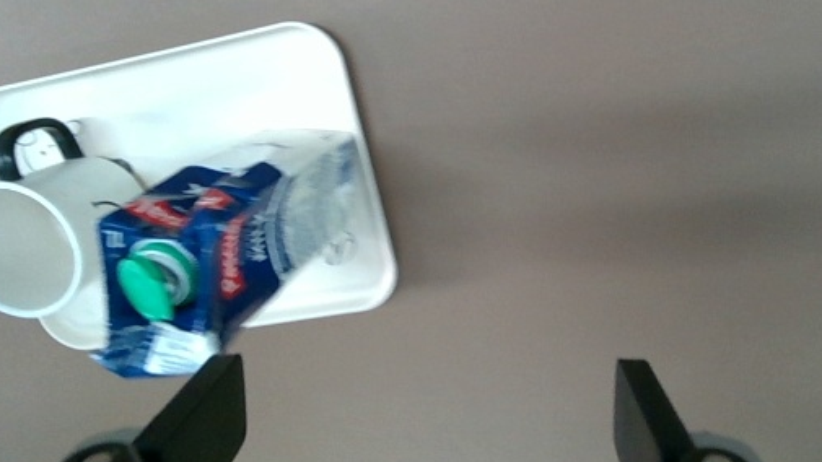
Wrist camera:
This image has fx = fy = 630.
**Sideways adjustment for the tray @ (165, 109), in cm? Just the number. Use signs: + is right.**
-22

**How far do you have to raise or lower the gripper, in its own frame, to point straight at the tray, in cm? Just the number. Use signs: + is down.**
-5

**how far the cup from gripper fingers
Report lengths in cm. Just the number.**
43

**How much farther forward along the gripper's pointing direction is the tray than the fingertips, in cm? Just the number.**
32

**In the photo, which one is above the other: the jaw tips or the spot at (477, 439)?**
the jaw tips

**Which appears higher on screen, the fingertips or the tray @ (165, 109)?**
the tray @ (165, 109)

